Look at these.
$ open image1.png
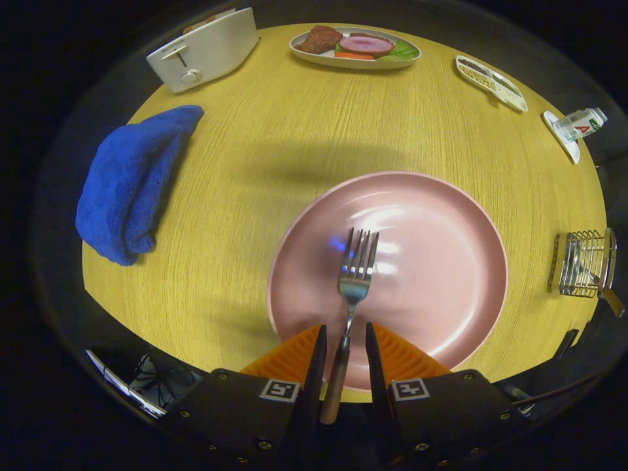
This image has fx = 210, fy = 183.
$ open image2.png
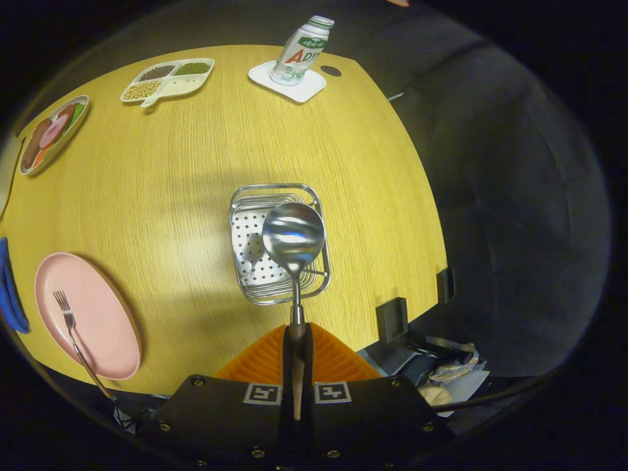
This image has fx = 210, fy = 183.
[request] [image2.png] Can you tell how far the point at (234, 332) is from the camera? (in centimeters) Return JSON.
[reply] {"value_cm": 22.8}
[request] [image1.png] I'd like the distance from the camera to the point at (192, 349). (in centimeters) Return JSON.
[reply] {"value_cm": 18.1}
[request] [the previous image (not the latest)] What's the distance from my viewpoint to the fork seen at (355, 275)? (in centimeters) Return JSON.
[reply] {"value_cm": 16.1}
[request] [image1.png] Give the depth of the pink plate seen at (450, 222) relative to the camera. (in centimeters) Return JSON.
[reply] {"value_cm": 15.7}
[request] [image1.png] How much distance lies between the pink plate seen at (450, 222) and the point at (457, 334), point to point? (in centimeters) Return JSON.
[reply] {"value_cm": 12.3}
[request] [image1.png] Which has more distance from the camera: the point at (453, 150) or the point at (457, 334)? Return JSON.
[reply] {"value": "point at (453, 150)"}
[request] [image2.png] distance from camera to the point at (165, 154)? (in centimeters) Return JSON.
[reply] {"value_cm": 21.8}
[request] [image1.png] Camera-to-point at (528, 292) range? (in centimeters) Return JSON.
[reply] {"value_cm": 15.3}
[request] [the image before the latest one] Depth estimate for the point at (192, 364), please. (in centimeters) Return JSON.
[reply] {"value_cm": 17.9}
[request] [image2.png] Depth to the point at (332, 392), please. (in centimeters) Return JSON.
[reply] {"value_cm": 5.9}
